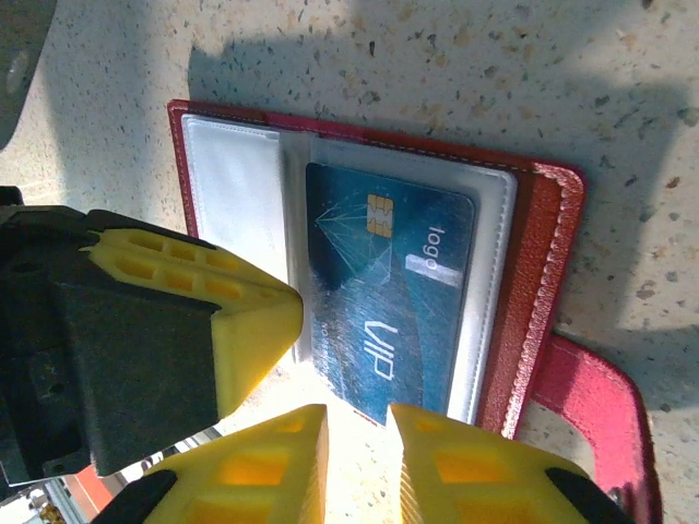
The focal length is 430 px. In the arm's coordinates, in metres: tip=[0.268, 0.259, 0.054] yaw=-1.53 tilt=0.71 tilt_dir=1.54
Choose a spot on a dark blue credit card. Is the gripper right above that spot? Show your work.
Dark blue credit card: pixel (382, 296)
Where the gripper would land: (442, 350)
Error right in the picture ≈ -0.021 m
Error up in the picture ≈ 0.010 m
Picture right, in the arm's axes = (cos(yaw), sin(yaw)) = (cos(-1.53), sin(-1.53)) = (0.041, -0.999)
Picture up, in the arm's axes = (-sin(yaw), cos(yaw)) = (0.999, 0.041)
Move = error right · picture right + error up · picture up = -0.021 · (0.041, -0.999) + 0.010 · (0.999, 0.041) = (0.009, 0.021) m
New position = tip + move = (0.268, 0.259) + (0.009, 0.021) = (0.277, 0.280) m
Distance to move = √(0.009² + 0.021²) = 0.023 m
Lined up (within 0.02 m)? 0.023 ≥ 0.02, so no
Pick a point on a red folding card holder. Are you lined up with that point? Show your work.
Red folding card holder: pixel (537, 284)
Where the gripper would land: (442, 350)
Error right in the picture ≈ 0.021 m
Error up in the picture ≈ 0.026 m
Picture right, in the arm's axes = (cos(yaw), sin(yaw)) = (cos(-1.53), sin(-1.53)) = (0.041, -0.999)
Picture up, in the arm's axes = (-sin(yaw), cos(yaw)) = (0.999, 0.041)
Move = error right · picture right + error up · picture up = 0.021 · (0.041, -0.999) + 0.026 · (0.999, 0.041) = (0.027, -0.020) m
New position = tip + move = (0.268, 0.259) + (0.027, -0.020) = (0.295, 0.239) m
Distance to move = √(0.027² + (-0.020)²) = 0.034 m
Lined up (within 0.02 m)? 0.034 ≥ 0.02, so no
